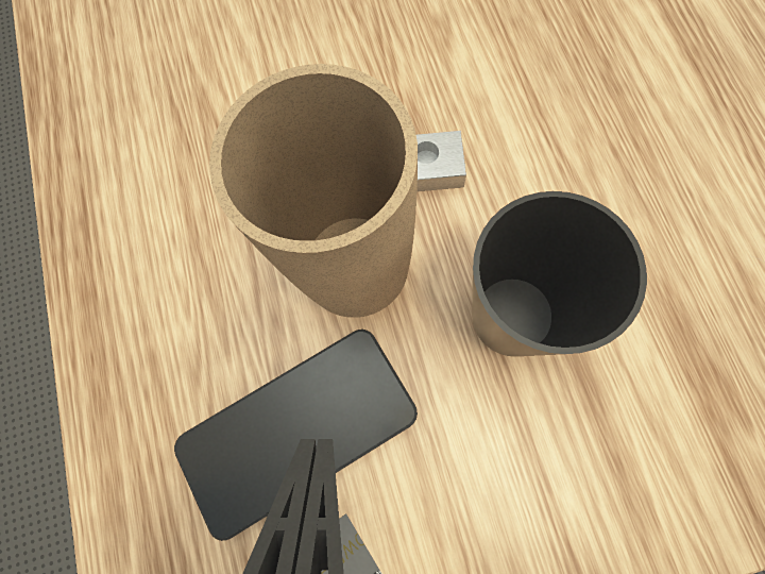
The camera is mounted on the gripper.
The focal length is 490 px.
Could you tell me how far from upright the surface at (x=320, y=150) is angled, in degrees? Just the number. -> 1
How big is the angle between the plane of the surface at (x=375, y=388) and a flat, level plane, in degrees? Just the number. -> 0
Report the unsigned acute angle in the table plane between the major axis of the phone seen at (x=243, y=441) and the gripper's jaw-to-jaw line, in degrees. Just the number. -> 30
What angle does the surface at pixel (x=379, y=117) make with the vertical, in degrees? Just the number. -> 0
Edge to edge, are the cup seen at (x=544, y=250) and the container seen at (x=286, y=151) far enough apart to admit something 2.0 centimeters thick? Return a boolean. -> True
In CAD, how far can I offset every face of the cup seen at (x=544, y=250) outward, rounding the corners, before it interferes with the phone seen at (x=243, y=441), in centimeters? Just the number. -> 6.0
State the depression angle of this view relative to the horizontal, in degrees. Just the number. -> 75
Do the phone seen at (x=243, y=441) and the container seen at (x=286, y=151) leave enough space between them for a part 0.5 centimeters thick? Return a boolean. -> True
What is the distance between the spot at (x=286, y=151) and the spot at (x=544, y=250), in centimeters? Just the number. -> 16.0
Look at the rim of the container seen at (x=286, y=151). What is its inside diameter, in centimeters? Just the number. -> 7.8
